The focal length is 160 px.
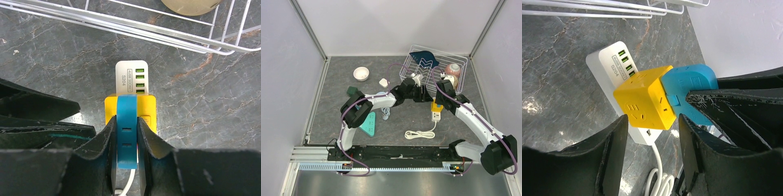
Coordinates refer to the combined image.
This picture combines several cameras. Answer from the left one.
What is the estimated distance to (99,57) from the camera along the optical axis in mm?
265

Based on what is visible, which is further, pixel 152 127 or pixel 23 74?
pixel 23 74

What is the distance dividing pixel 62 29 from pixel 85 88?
4.07 inches

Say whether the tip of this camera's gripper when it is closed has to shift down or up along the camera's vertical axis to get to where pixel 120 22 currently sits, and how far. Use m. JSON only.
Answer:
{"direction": "up", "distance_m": 0.094}

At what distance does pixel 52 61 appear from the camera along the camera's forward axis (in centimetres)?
26.6

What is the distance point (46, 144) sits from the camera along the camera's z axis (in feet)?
0.403

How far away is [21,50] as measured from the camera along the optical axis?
0.265 meters

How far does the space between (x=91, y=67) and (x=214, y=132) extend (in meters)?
0.237

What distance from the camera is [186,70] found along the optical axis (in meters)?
0.266

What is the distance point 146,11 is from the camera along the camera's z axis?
0.257m

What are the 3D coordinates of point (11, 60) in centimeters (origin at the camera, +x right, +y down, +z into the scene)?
(-20.1, -6.3, 26.7)

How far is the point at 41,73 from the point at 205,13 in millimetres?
289

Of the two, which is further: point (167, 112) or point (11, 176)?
point (167, 112)

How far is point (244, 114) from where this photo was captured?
27.2 centimetres

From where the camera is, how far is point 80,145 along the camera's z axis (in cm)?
14.3

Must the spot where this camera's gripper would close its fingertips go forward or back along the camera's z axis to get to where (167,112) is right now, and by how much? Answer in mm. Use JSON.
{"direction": "forward", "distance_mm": 124}

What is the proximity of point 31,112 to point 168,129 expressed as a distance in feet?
0.676

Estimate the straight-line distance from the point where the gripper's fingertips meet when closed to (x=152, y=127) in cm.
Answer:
4.3

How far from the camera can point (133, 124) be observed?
13.4cm

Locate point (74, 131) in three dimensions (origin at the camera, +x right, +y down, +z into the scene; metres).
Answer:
(-0.047, 0.028, 0.135)

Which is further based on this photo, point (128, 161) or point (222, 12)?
point (222, 12)

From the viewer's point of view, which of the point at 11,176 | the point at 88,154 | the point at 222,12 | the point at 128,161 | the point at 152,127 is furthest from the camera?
the point at 222,12

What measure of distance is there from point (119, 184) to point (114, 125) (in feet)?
0.676

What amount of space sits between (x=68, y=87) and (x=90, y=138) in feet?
0.491

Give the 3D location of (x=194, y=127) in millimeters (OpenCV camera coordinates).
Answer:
(112, 50, 275)

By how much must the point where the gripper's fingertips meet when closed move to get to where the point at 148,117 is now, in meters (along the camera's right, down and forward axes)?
(0.023, 0.000, 0.029)

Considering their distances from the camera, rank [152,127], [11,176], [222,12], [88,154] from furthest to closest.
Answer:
[222,12] → [152,127] → [88,154] → [11,176]
